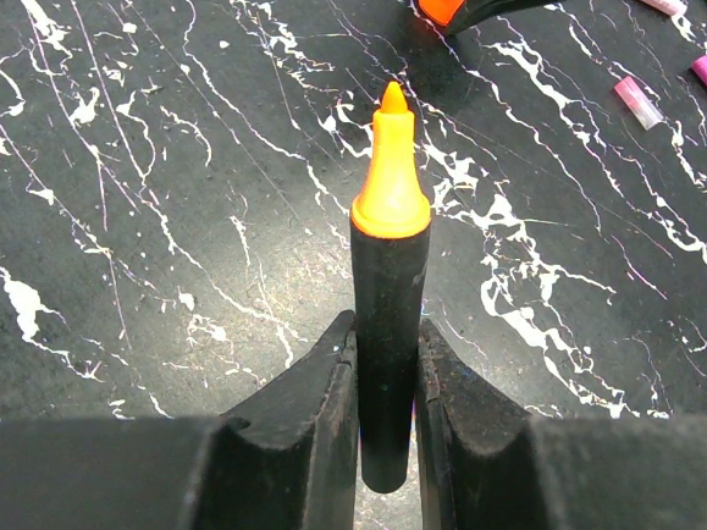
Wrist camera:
Measured point to point, the surface at (402, 141) and the surface at (387, 450) are 7.8 cm apart.
The distance from the camera to the surface at (387, 450) comes out to 13.3 cm.
Of the surface at (238, 42) and the surface at (402, 141), the lower depth value goes to the surface at (402, 141).
Along the camera's viewing axis, the surface at (596, 335) is 30.3 cm out.
The distance from the surface at (238, 42) to the surface at (420, 268) is 24.8 cm.
From where the picture was taken, the surface at (248, 55) is about 30.3 cm away.
From the viewpoint of this photo, the surface at (420, 268) is 10.6 cm away.
Judging by eye, the surface at (670, 401) is 30.3 cm from the camera.
